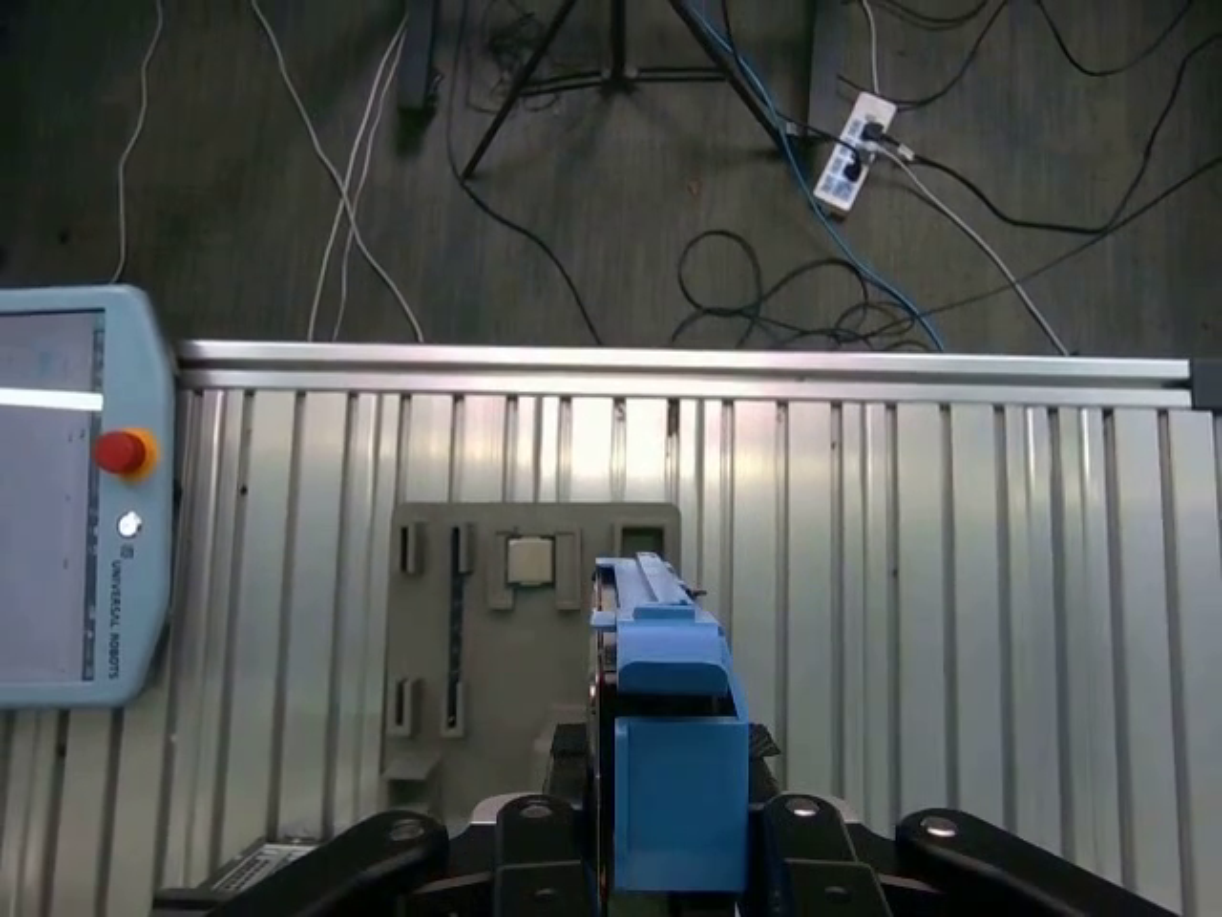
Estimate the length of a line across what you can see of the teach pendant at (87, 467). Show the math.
Physical size ≈ 29.6 cm
Opposite edges: (87, 285), (87, 705)
Size in pixels = 705 - 285 = 420 px
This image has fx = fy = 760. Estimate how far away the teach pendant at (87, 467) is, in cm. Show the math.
Depth = focal length * physical size / size in pixels = 760 * 29.6 / 420 = 53.6 cm
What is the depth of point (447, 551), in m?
0.54
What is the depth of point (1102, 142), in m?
1.44
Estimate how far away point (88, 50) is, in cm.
152.5
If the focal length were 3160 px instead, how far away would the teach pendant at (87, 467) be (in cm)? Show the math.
Depth = focal length * physical size / size in pixels = 3160 * 29.6 / 420 = 222.7 cm
